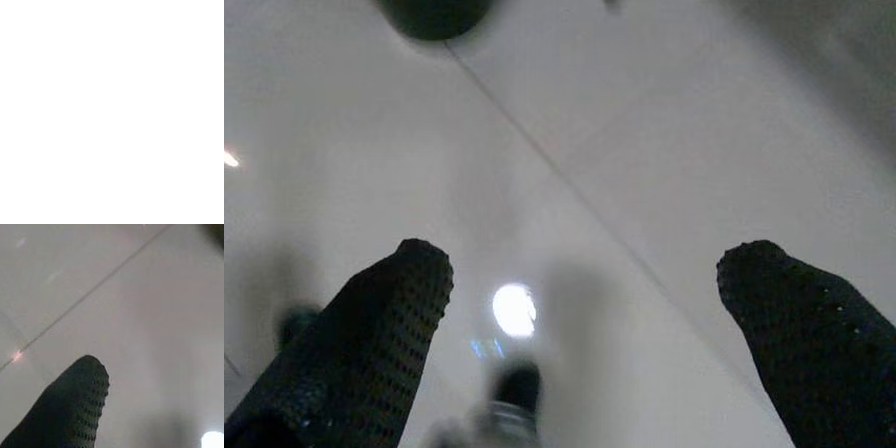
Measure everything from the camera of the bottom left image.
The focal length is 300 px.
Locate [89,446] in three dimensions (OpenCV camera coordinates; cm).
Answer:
(-0.6, 3.0, 8.2)

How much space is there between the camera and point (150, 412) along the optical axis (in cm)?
62.8

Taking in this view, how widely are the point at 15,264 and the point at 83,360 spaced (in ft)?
2.705

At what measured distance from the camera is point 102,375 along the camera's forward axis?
0.314ft

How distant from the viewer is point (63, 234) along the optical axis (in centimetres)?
85.1

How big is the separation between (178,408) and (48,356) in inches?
12.86

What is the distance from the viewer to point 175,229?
30.90 inches

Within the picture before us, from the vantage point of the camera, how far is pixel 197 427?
594mm

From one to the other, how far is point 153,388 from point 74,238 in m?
0.461

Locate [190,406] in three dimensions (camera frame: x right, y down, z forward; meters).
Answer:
(0.165, 0.148, 0.610)

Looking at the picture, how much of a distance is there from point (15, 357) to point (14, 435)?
2.368 feet

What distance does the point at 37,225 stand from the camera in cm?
87.7

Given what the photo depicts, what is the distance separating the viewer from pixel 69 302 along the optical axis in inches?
30.80

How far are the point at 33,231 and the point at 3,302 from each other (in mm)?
216

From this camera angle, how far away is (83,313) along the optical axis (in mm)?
765

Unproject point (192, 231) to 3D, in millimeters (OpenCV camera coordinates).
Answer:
(209, -271, 771)

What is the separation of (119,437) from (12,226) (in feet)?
2.125

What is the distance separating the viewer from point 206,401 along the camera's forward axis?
1.986 feet
